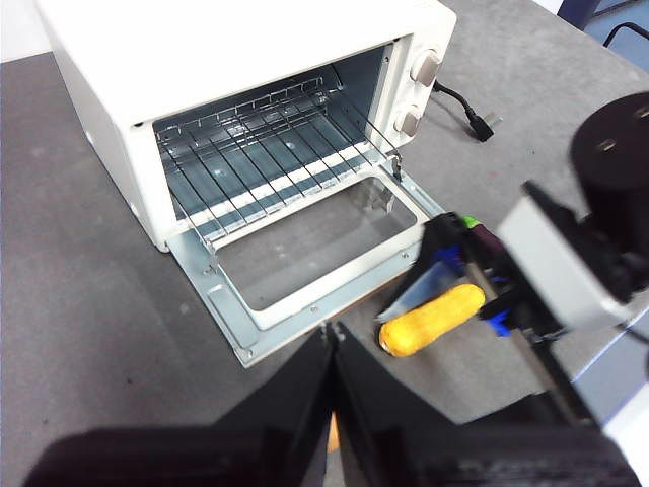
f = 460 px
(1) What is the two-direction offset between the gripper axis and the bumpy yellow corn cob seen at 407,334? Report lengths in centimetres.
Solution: The gripper should go 7.2 cm right and 16.9 cm down.
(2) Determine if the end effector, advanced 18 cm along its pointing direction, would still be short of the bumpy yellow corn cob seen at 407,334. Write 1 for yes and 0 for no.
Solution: 1
